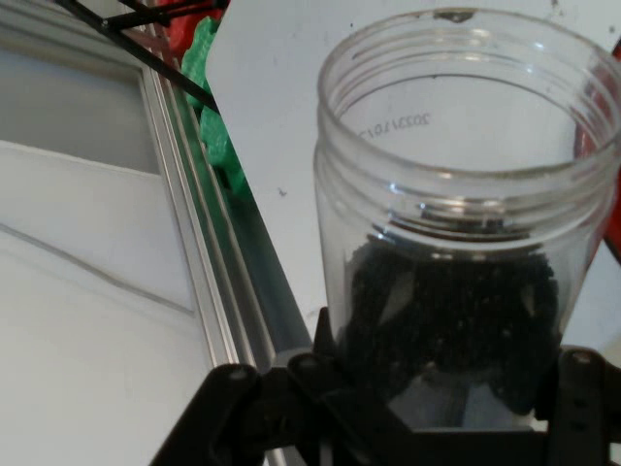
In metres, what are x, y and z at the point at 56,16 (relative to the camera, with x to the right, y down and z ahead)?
(-0.405, -0.345, 0.944)

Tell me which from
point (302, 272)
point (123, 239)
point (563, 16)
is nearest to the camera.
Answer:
point (563, 16)

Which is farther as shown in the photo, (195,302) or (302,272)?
(195,302)

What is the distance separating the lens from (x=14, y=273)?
63.6 cm

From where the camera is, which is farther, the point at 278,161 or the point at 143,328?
the point at 143,328

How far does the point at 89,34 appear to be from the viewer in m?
0.98

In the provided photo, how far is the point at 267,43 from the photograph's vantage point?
2.063 feet

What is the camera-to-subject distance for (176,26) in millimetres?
1016

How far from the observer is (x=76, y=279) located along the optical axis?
0.67m

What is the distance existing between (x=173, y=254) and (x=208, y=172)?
13.1 centimetres

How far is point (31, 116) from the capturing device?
32.48 inches

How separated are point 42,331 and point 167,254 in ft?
0.66

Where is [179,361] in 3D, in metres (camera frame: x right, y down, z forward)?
(-0.149, 0.147, 0.669)

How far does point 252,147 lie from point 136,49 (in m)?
0.22

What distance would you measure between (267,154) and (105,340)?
0.878 ft

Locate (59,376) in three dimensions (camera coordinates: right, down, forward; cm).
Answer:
(-24.6, 14.1, 58.0)

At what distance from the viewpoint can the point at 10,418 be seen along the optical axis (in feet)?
1.72

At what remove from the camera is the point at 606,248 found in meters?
0.29

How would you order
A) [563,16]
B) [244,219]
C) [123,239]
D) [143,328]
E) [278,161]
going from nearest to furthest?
[563,16] < [278,161] < [143,328] < [123,239] < [244,219]

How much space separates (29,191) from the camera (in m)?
0.73

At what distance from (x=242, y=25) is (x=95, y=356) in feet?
1.33

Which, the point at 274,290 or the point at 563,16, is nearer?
the point at 563,16

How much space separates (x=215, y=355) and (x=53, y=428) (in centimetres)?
17.0
